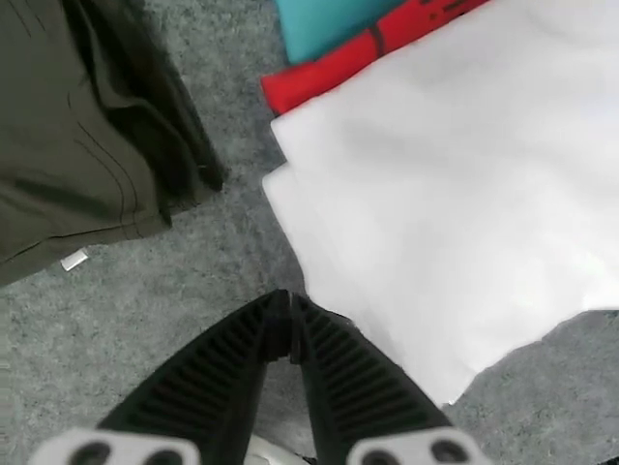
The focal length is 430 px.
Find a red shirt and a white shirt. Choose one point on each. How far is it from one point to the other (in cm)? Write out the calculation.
Red shirt: pixel (338, 68), depth ≈ 16.3 cm
White shirt: pixel (455, 194), depth ≈ 16.1 cm
Offset in the image plane ≈ 6.4 cm
Depth offset = 16.3 - 16.1 = 0.2 cm
Distance = √(offset in the image plane² + depth offset²) = √(6.4² + 0.2²) = 6.4 cm
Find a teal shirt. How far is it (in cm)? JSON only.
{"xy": [329, 19], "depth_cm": 17.0}
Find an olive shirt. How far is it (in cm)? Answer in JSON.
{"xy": [78, 127], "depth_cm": 20.9}
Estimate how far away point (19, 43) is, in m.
0.201
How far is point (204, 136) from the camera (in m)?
0.214
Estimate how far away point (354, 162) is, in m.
0.159
